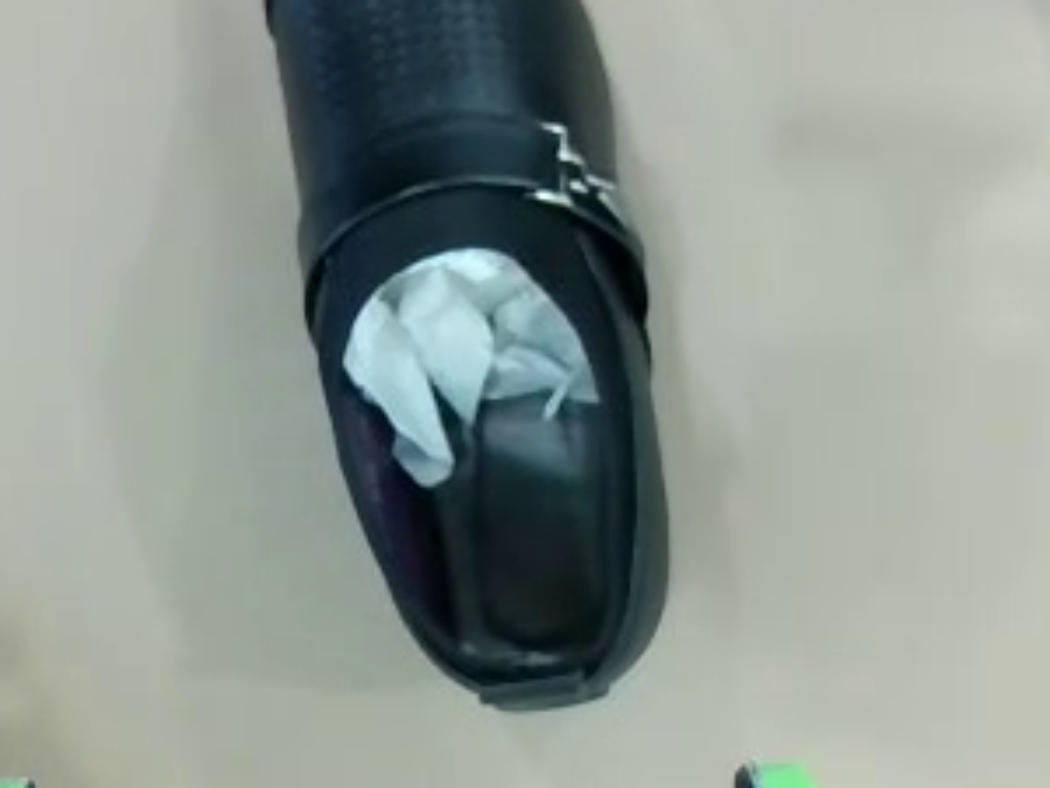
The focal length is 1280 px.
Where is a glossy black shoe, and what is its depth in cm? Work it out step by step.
Pixel: (428, 26)
Edges: (301, 240), (613, 198)
Size in the image = sqrt((613 - 301)^2 + (240 - 198)^2) = 315 px
Physical size ≈ 7.5 cm
Depth = focal length * physical size / size in the image = 1280 * 7.5 / 315 = 30.5 cm
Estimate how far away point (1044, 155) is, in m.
0.334
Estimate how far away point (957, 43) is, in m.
0.336
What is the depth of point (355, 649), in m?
0.387
